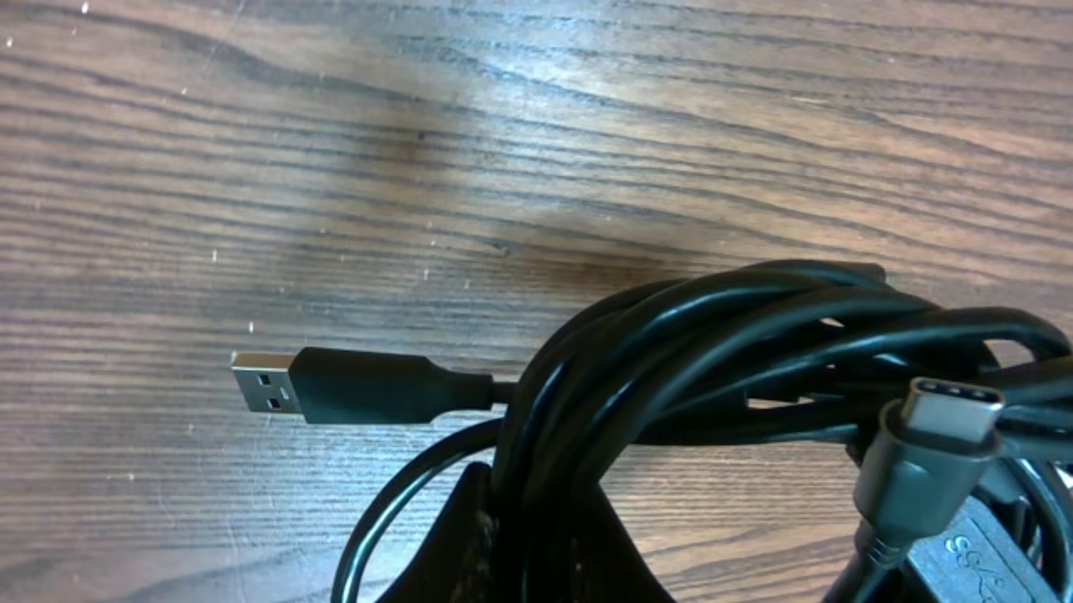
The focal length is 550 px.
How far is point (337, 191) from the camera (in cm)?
15.5
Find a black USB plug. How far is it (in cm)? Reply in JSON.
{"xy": [356, 387], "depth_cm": 12.0}
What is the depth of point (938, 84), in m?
0.180
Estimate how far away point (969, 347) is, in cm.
9.1
